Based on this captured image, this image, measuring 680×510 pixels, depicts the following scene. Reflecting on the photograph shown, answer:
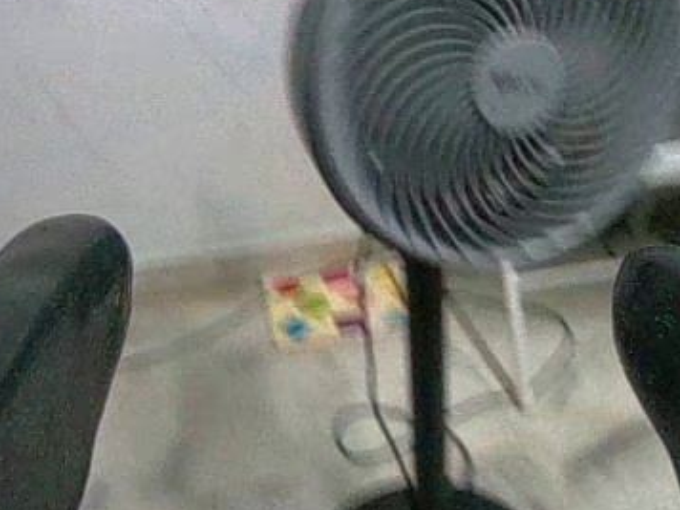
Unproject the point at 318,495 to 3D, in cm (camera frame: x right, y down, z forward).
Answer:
(-2.9, 30.8, 101.5)

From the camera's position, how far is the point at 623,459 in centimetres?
103.1

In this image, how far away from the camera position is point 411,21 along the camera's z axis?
44.2 cm

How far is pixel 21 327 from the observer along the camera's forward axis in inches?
2.69

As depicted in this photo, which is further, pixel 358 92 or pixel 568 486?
pixel 568 486

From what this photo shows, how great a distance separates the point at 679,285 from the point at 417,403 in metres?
0.668

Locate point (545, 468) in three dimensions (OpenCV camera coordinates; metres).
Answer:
(0.265, 0.276, 1.024)

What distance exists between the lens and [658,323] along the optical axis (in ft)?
0.312

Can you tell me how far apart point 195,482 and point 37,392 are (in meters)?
1.029

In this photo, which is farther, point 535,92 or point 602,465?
point 602,465

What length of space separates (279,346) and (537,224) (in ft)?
2.564

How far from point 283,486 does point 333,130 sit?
0.692m

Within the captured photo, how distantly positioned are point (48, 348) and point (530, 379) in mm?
1137

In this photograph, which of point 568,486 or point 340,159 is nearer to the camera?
point 340,159

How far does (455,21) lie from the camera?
448 mm

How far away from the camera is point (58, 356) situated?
7.3 centimetres

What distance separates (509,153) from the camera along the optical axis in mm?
488

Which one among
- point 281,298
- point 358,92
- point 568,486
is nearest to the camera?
point 358,92

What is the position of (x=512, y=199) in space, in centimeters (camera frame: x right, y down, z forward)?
(11.2, -3.6, 50.8)

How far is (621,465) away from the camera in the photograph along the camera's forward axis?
3.355ft

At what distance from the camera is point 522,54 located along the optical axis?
46.0 centimetres

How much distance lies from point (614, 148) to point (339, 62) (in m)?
0.196

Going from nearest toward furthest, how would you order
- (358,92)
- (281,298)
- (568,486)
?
(358,92), (568,486), (281,298)
